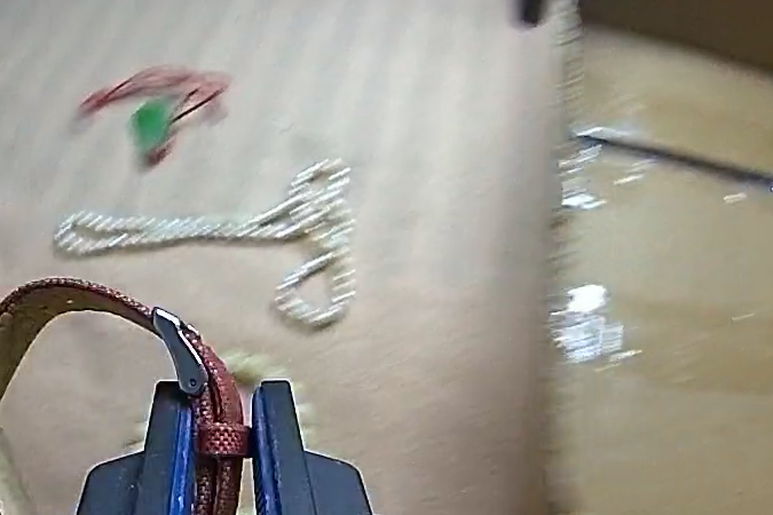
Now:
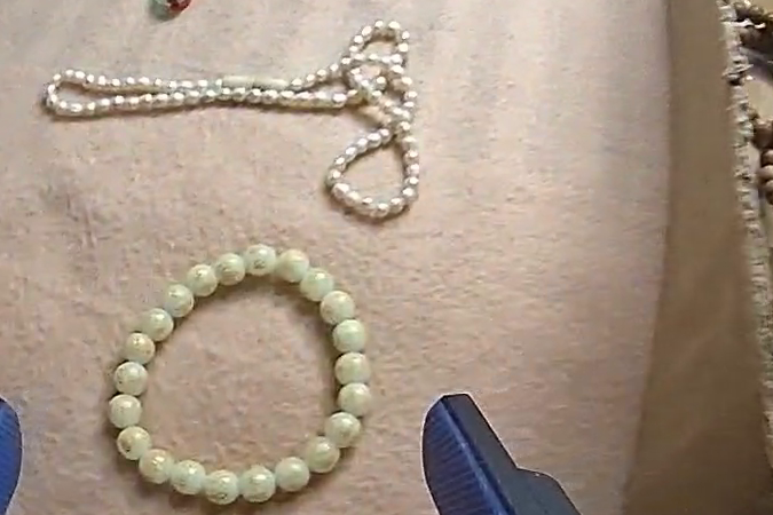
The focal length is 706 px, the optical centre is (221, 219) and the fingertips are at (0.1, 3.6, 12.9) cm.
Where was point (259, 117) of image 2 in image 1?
[227, 249]
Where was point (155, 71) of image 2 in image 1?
[145, 213]
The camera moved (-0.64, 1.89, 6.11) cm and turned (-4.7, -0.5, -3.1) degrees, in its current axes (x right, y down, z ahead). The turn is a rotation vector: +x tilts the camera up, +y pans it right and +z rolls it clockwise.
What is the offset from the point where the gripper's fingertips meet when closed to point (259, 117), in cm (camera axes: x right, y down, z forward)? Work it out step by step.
In image 1: (227, 249)
Lens distortion: small
Without the rotation = (227, 249) rotated by (4.7, 0.5, 3.1) degrees = (233, 192)
Shift in y = 192 - 117 = 75 px
Pixels from centre = 192 - 219 = -27 px
Depth = (focal length × move down - pixels from centre × move ahead) / shift = (706 × 1.89 - (-27) × 6.11) / 75 = (1334.34 - (-164.97)) / 75 = 1499.31 / 75 = 20.0 cm
Right of the camera = (x - centre x) × depth / focal length = (259 - 221) × 20.0 / 706 = 1.1 cm
Down from the camera = (y - centre y) × depth / focal length = (117 - 219) × 20.0 / 706 = -2.9 cm
From the fingertips = (right, down, depth) - fingertips = (1.1, -2.9, 20.0) - (0.1, 3.6, 12.9) = (1.0, -6.5, 7.1) cm
Between the fingers? no
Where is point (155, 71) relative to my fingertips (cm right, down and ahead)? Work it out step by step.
In image 1: (145, 213)
Lens distortion: small
Without the rotation = (145, 213) rotated by (4.7, 0.5, 3.1) degrees = (153, 151)
Shift in y = 151 - 71 = 80 px
Pixels from centre = 151 - 219 = -68 px
Depth = (focal length × move down - pixels from centre × move ahead) / shift = (706 × 1.89 - (-68) × 6.11) / 80 = (1334.34 - (-415.48)) / 80 = 1749.82 / 80 = 21.9 cm
Right of the camera = (x - centre x) × depth / focal length = (155 - 221) × 21.9 / 706 = -2.0 cm
Down from the camera = (y - centre y) × depth / focal length = (71 - 219) × 21.9 / 706 = -4.6 cm
From the fingertips = (right, down, depth) - fingertips = (-2.0, -4.6, 21.9) - (0.1, 3.6, 12.9) = (-2.1, -8.2, 9.0) cm
Between the fingers? no
